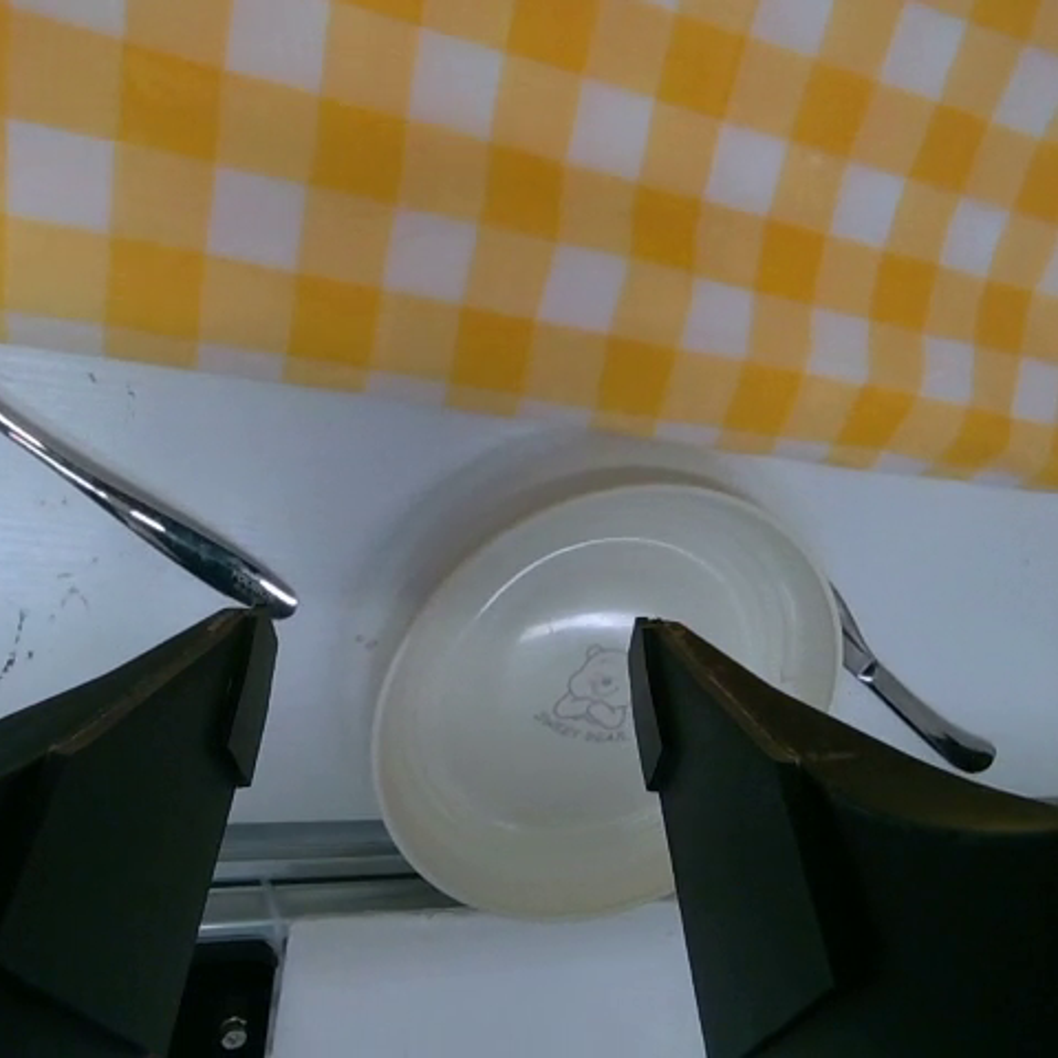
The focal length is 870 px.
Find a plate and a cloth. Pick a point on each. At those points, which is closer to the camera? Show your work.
Plate: at (516, 803), depth: about 37.3 cm
Cloth: at (856, 232), depth: about 31.0 cm
Depths: 31.0 < 37.3
Closer: cloth
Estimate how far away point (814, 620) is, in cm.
35.4
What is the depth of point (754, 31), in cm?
27.4
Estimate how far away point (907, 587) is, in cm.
38.7
